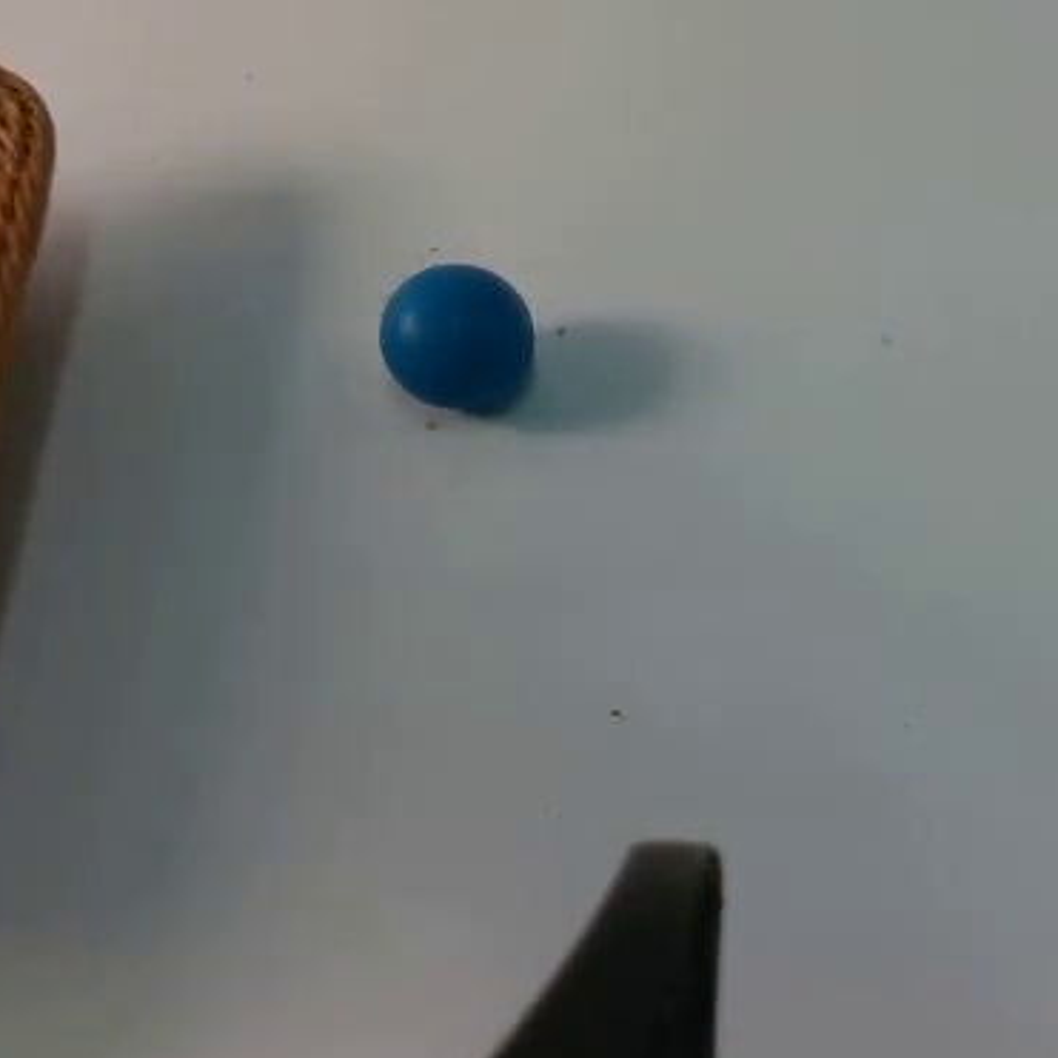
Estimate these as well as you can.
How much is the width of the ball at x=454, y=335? 4.3 cm
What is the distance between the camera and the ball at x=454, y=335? 48.0 cm
